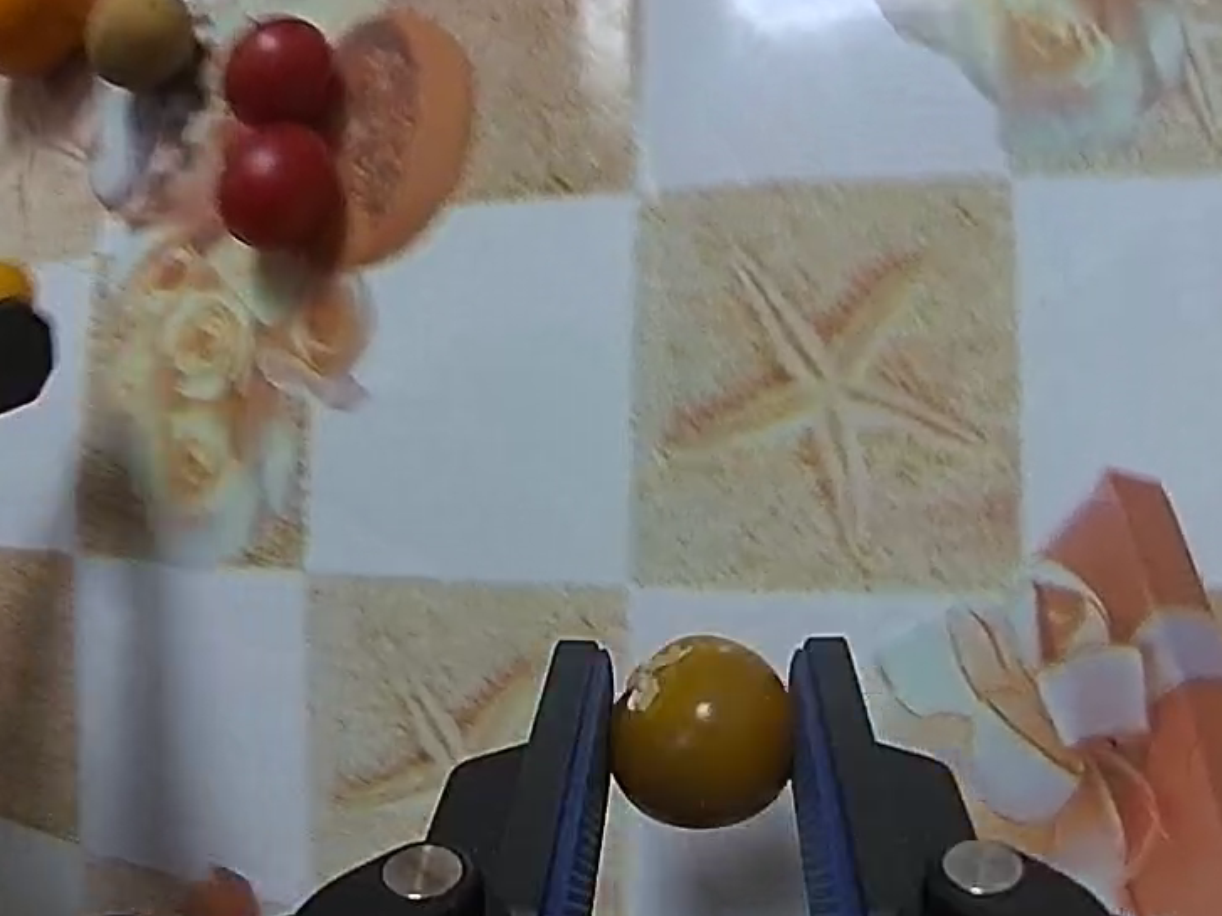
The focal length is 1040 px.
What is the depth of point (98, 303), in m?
0.20
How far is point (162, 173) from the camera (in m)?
0.20
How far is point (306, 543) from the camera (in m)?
0.18
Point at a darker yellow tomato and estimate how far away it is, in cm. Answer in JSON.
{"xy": [701, 731], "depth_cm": 11.0}
